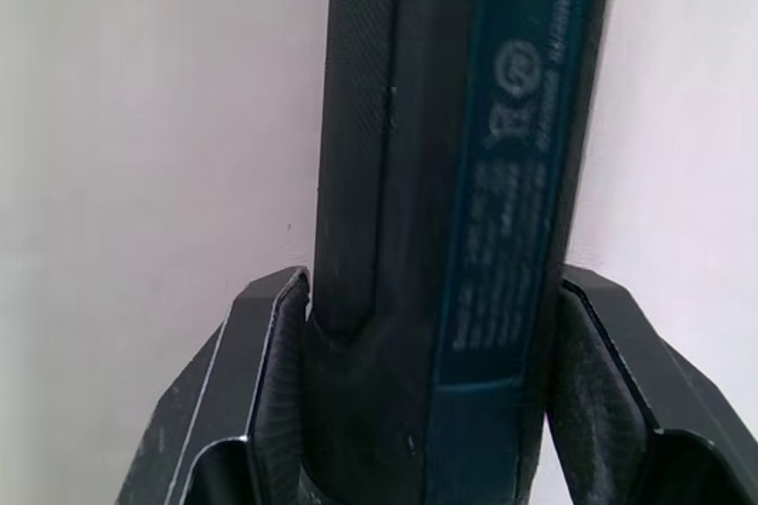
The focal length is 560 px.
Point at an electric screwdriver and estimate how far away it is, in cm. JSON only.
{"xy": [466, 12], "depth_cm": 6.0}
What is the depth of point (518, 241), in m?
0.07
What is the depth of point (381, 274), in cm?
7.0
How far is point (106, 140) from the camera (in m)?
0.10
